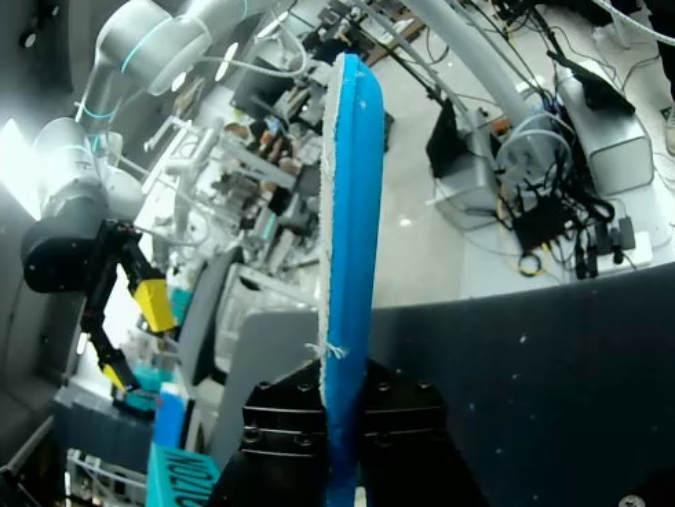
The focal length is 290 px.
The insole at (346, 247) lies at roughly 6.8 cm from the camera.
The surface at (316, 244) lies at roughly 220.2 cm from the camera.
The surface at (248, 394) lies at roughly 52.2 cm from the camera.
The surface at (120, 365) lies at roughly 20.8 cm from the camera.
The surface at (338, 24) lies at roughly 319.6 cm from the camera.
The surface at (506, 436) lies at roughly 15.1 cm from the camera.
